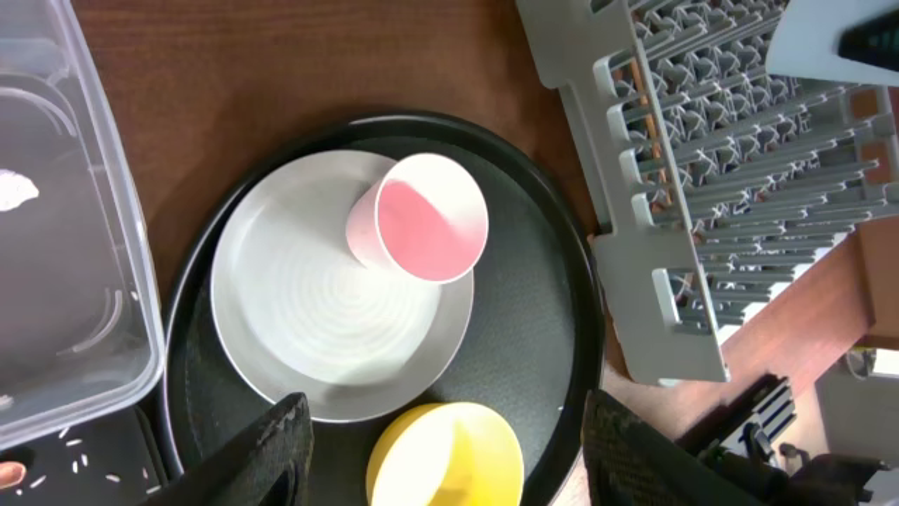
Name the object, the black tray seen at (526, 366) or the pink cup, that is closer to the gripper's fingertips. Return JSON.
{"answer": "pink cup"}
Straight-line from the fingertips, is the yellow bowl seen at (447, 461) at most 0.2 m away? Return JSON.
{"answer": false}
